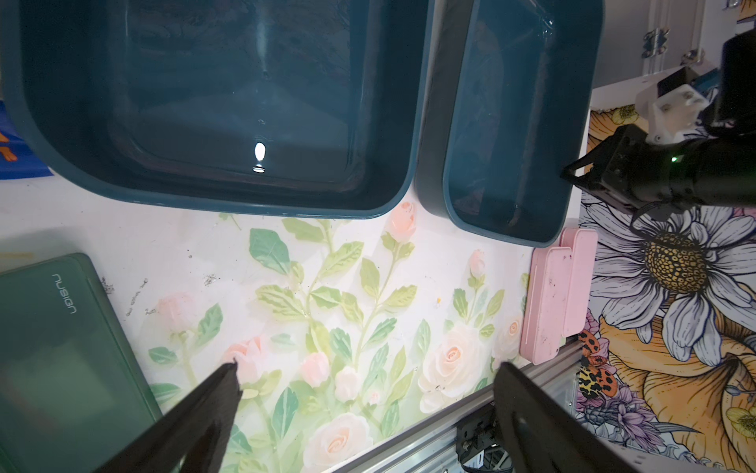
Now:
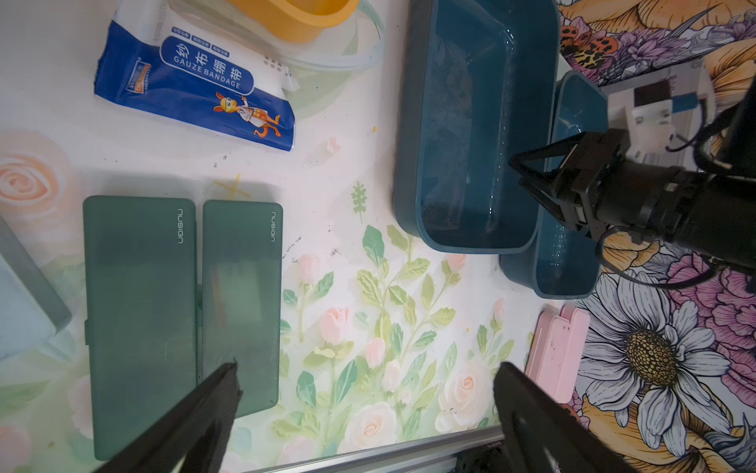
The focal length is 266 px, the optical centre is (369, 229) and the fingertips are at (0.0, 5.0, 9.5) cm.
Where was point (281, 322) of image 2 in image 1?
[159, 389]
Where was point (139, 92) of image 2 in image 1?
out of view
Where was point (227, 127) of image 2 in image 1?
out of view
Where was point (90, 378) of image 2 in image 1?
out of view
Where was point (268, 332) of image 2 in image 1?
[137, 410]
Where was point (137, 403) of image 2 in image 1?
out of view
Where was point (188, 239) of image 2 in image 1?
out of view
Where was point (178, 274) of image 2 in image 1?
out of view
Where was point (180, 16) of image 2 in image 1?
out of view
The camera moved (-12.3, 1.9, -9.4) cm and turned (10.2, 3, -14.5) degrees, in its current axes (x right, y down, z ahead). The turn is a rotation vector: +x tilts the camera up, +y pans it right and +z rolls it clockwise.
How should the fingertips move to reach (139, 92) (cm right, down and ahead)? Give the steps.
In image 1: out of view, so can't triangulate
Depth by eye: about 20.1 cm
Right of the camera: about -17.5 cm
Down from the camera: about -9.7 cm
From the fingertips = (right, down, depth) - fingertips = (-17.5, -9.7, 20.1) - (0.0, 5.0, 9.5) = (-17.5, -14.7, 10.6) cm
If I closed now, would that point be between the fingertips? no
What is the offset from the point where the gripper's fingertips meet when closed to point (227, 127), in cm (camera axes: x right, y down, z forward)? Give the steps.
In image 1: out of view, so can't triangulate
Depth by eye: about 23.3 cm
Right of the camera: about -12.5 cm
Down from the camera: about -8.3 cm
From the fingertips = (right, down, depth) - fingertips = (-12.5, -8.3, 23.3) - (0.0, 5.0, 9.5) = (-12.5, -13.3, 13.8) cm
If I closed now, would that point be between the fingertips? no
